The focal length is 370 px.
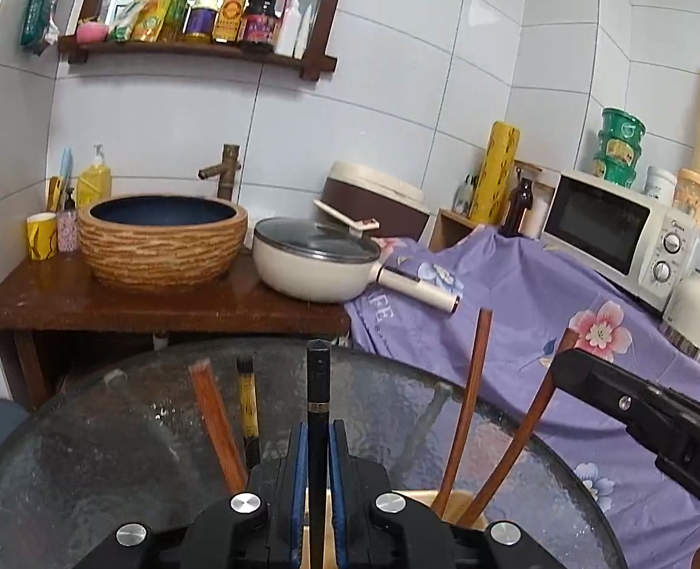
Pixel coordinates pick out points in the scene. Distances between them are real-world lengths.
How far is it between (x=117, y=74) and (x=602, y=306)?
1358 millimetres

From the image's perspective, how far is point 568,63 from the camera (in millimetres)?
956

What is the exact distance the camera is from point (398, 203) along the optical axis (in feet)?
3.161

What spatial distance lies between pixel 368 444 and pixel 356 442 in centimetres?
1.5

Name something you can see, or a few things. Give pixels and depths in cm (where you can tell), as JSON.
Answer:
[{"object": "brown wooden chopstick", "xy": [469, 401], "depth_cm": 19.7}, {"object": "round textured glass table", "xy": [77, 473]}, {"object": "gold band", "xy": [318, 406]}, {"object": "reddish-brown wooden chopstick", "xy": [215, 422], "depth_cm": 14.1}]

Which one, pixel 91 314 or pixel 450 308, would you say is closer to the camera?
pixel 91 314

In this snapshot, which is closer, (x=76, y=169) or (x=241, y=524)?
(x=241, y=524)

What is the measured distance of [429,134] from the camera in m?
1.185

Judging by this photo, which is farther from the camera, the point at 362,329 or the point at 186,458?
the point at 362,329

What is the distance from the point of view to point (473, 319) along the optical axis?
2.608ft

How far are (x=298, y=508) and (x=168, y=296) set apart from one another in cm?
68.4

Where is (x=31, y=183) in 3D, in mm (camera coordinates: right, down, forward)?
(-805, -301, 673)

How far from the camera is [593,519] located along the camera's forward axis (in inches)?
14.09

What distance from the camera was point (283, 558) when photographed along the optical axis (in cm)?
6.0

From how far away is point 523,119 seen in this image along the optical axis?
117.1 centimetres

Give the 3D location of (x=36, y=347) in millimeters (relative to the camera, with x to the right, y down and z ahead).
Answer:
(-629, 103, 545)

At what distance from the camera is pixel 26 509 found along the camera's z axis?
20.4cm

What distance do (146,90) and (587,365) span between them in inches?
43.27
